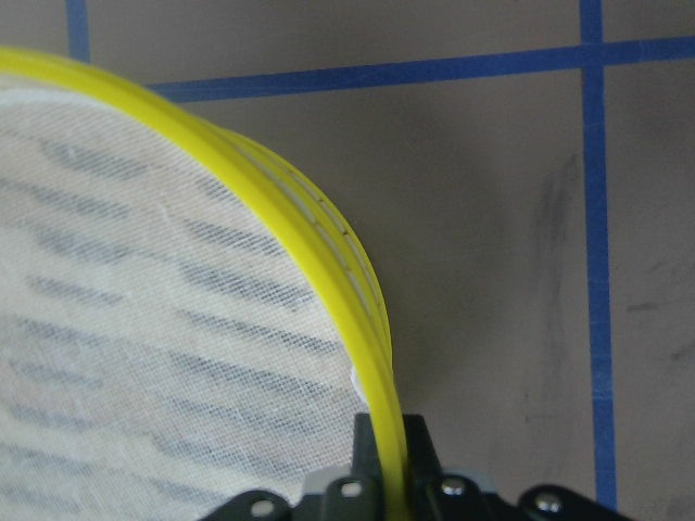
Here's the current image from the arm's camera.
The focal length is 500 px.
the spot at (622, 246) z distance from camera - 23.4 cm
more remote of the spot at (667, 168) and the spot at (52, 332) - the spot at (667, 168)
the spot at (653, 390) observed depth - 23.8 cm
